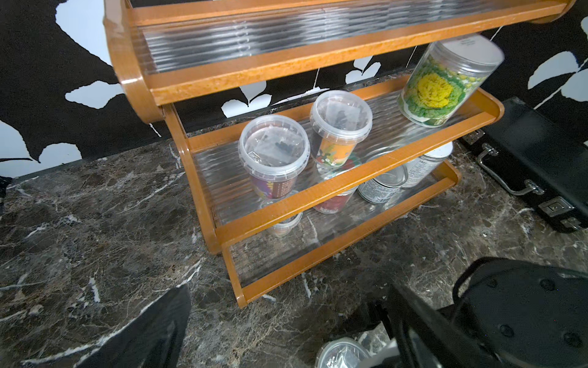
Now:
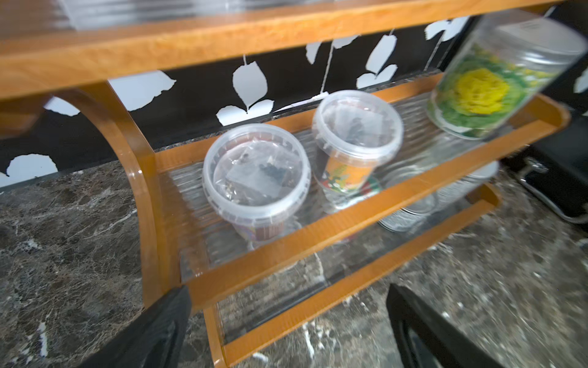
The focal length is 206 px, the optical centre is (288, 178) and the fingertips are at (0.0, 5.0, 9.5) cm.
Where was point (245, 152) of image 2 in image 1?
[265, 134]
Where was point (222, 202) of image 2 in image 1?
[254, 165]
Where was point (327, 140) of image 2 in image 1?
[321, 126]
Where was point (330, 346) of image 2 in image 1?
[323, 289]
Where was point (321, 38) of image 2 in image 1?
[317, 67]
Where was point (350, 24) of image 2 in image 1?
[334, 58]
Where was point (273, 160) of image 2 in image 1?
[284, 139]
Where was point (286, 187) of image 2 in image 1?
[294, 156]
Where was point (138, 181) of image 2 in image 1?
[186, 156]
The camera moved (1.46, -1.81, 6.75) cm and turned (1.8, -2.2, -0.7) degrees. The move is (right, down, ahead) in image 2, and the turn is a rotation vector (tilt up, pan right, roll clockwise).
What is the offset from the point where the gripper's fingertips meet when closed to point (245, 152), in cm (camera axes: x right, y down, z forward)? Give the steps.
Same point in image 1: (265, 134)
Lens distortion: small
With the camera's turn undone = (265, 134) rotated by (-1.8, 2.2, 0.7) degrees = (274, 141)
Disparity in x = 274 - 245 = 29 px
Pixels from centre = 274 - 288 = -14 px
Depth = (focal length * move right - pixels from centre * move ahead) / disparity = (206 * 1.46 - (-14) * 6.75) / 29 = (300.76 - (-94.5)) / 29 = 395.26 / 29 = 13.6 cm
Right of the camera = (x - centre x) * depth / focal length = (245 - 288) * 13.6 / 206 = -2.8 cm
Down from the camera = (y - centre y) * depth / focal length = (152 - 178) * 13.6 / 206 = -1.7 cm
From the fingertips = (right, down, depth) - fingertips = (-2.8, -1.7, 13.6) - (0.0, 5.0, 9.5) = (-2.8, -6.7, 4.1) cm
Between the fingers? no
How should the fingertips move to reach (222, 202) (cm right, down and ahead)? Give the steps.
Same point in image 1: (254, 165)
Lens distortion: small
With the camera's turn undone = (254, 165) rotated by (-1.8, 2.2, 0.7) degrees = (262, 171)
Disparity in x = 262 - 222 = 40 px
Pixels from centre = 262 - 288 = -26 px
Depth = (focal length * move right - pixels from centre * move ahead) / disparity = (206 * 1.46 - (-26) * 6.75) / 40 = (300.76 - (-175.5)) / 40 = 476.26 / 40 = 11.9 cm
Right of the camera = (x - centre x) * depth / focal length = (222 - 288) * 11.9 / 206 = -3.8 cm
Down from the camera = (y - centre y) * depth / focal length = (202 - 178) * 11.9 / 206 = 1.4 cm
From the fingertips = (right, down, depth) - fingertips = (-3.8, 1.4, 11.9) - (0.0, 5.0, 9.5) = (-3.8, -3.6, 2.4) cm
Between the fingers? no
